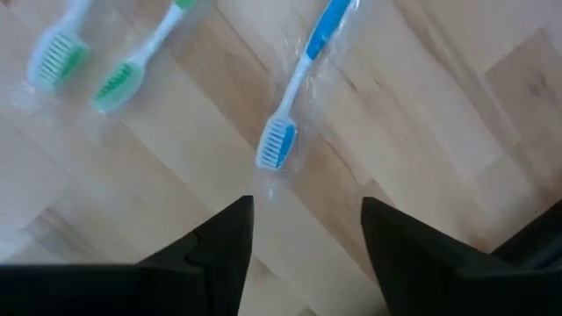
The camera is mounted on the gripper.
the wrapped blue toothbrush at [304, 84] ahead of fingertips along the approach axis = 67 mm
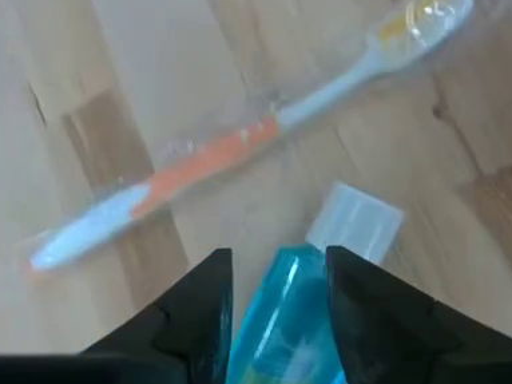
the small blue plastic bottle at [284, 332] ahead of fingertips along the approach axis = 11 mm
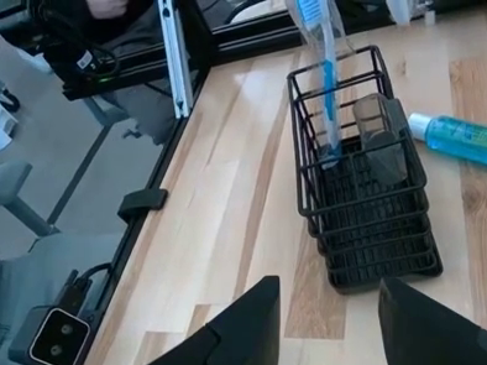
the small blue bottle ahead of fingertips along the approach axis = 239 mm
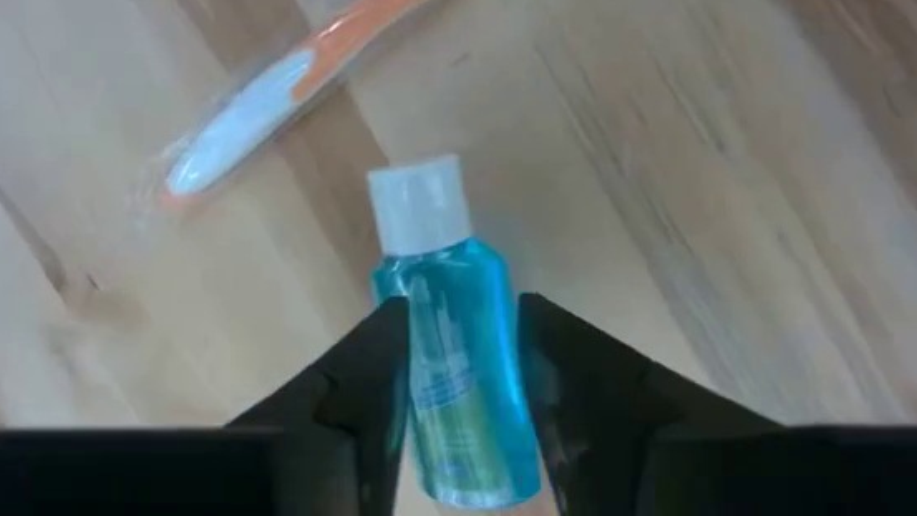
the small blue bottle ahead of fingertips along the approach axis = 6 mm
